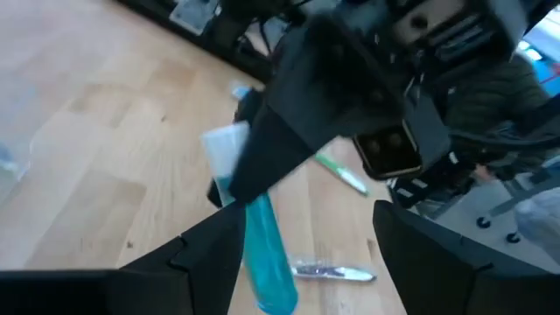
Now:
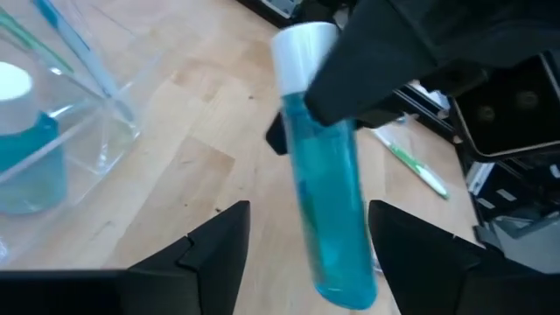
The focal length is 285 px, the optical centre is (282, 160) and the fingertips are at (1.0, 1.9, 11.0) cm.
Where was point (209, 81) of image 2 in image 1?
[115, 105]
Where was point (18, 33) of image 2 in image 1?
out of view
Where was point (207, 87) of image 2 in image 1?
[113, 111]
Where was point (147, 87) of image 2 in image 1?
[35, 120]
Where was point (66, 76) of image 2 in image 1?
out of view
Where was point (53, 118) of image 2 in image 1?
out of view
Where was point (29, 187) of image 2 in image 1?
out of view
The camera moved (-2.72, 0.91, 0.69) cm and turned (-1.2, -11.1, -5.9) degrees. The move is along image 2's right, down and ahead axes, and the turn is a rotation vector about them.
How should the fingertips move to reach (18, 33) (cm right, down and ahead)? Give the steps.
In image 1: out of view, so can't triangulate
Depth ≈ 12.3 cm
Right of the camera = (x - centre x) · depth / focal length = (18 - 282) · 12.3 / 285 = -11.4 cm
Down from the camera = (y - centre y) · depth / focal length = (33 - 160) · 12.3 / 285 = -5.5 cm
Offset = (right, down, depth) - fingertips = (-11.4, -5.5, 12.3) - (1.0, 1.9, 11.0) = (-12.4, -7.4, 1.3) cm
Between the fingers? no
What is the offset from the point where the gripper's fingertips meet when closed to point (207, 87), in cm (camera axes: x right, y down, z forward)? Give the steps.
In image 1: (113, 111)
Lens distortion: small, but the parallax is too slight for a reliable depth
Depth ≈ 29.7 cm
Right of the camera = (x - centre x) · depth / focal length = (207 - 282) · 29.7 / 285 = -7.8 cm
Down from the camera = (y - centre y) · depth / focal length = (87 - 160) · 29.7 / 285 = -7.6 cm
Offset = (right, down, depth) - fingertips = (-7.8, -7.6, 29.7) - (1.0, 1.9, 11.0) = (-8.8, -9.5, 18.7) cm
Between the fingers? no
